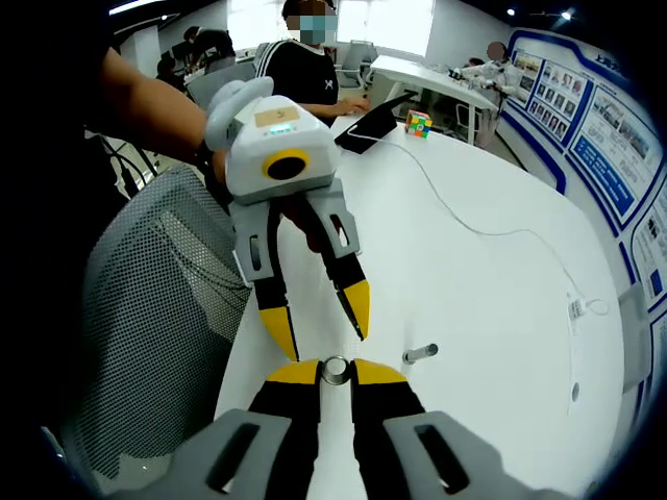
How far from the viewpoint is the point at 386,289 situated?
0.852 feet

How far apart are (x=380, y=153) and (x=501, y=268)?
0.327 metres

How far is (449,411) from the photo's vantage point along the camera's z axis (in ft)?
0.588

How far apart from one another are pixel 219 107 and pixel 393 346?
0.260 metres

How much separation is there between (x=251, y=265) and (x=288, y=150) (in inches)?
3.27

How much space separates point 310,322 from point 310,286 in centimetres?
4.3

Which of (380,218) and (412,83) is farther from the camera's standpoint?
(412,83)

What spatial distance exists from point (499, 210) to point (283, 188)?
43.9 centimetres

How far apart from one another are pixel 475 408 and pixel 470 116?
2.132 metres

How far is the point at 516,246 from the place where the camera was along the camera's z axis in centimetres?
31.6

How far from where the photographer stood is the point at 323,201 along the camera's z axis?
0.163 m

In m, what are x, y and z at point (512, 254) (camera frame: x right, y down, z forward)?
(0.313, -0.004, 0.304)

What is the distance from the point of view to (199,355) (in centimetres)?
19.6

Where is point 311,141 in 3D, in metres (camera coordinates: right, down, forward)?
(-0.014, -0.061, 0.105)

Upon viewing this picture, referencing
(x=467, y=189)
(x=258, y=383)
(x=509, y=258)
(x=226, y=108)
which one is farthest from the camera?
(x=467, y=189)

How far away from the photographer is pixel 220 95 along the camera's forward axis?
9.2 centimetres

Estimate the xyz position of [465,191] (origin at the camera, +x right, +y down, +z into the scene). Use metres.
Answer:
(0.262, -0.135, 0.383)

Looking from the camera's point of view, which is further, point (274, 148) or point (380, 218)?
point (380, 218)

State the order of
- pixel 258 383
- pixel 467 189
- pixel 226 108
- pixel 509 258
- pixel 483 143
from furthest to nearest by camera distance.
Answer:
1. pixel 483 143
2. pixel 467 189
3. pixel 509 258
4. pixel 258 383
5. pixel 226 108

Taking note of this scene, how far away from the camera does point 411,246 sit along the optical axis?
296mm

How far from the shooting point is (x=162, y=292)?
161 mm

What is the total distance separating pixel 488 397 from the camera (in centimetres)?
18.4

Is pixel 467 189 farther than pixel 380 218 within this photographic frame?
Yes
